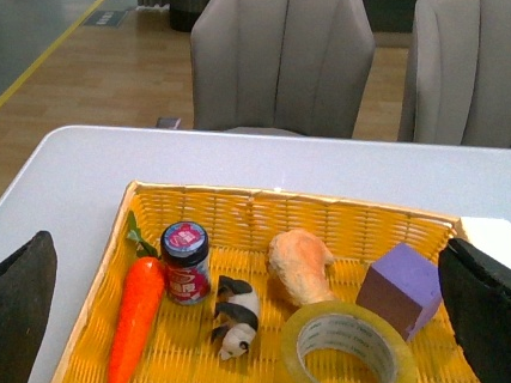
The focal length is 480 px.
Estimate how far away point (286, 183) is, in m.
0.699
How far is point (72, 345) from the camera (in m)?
0.379
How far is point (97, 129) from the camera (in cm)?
82.8
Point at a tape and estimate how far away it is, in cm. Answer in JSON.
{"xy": [345, 327], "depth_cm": 42.5}
